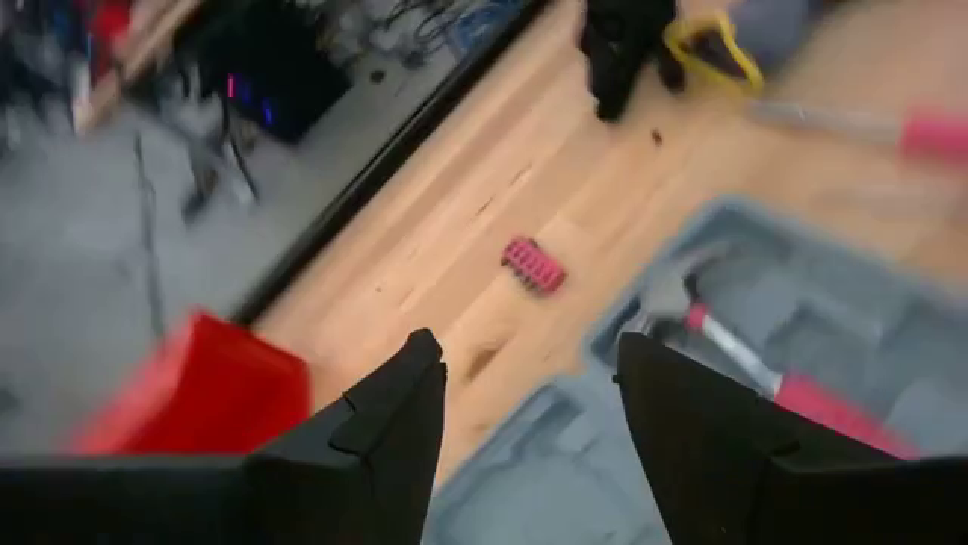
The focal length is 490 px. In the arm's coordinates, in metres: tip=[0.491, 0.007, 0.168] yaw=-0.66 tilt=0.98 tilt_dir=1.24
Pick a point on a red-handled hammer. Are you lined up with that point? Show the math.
Red-handled hammer: pixel (757, 371)
Spot straight below the gripper: (662, 480)
Error right in the image ≈ 0.053 m
Error up in the image ≈ 0.040 m
Image right, in the arm's axes = (cos(yaw), sin(yaw)) = (cos(-0.66), sin(-0.66)) = (0.790, -0.613)
Image up, in the arm's axes = (-sin(yaw), cos(yaw)) = (0.613, 0.790)
Move = error right · image right + error up · image up = 0.053 · (0.790, -0.613) + 0.040 · (0.613, 0.790) = (0.066, -0.001) m
New position = tip + move = (0.491, 0.007) + (0.066, -0.001) = (0.557, 0.006) m
Distance to move = √(0.066² + (-0.001)²) = 0.066 m
Lined up (within 0.02 m)? 0.066 ≥ 0.02, so no
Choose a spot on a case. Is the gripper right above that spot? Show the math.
Case: pixel (788, 377)
Spot straight below the gripper: (662, 480)
Error right in the image ≈ 0.064 m
Error up in the image ≈ 0.035 m
Image right, in the arm's axes = (cos(yaw), sin(yaw)) = (cos(-0.66), sin(-0.66)) = (0.790, -0.613)
Image up, in the arm's axes = (-sin(yaw), cos(yaw)) = (0.613, 0.790)
Move = error right · image right + error up · image up = 0.064 · (0.790, -0.613) + 0.035 · (0.613, 0.790) = (0.072, -0.012) m
New position = tip + move = (0.491, 0.007) + (0.072, -0.012) = (0.563, -0.005) m
Distance to move = √(0.072² + (-0.012)²) = 0.073 m
Lined up (within 0.02 m)? 0.073 ≥ 0.02, so no
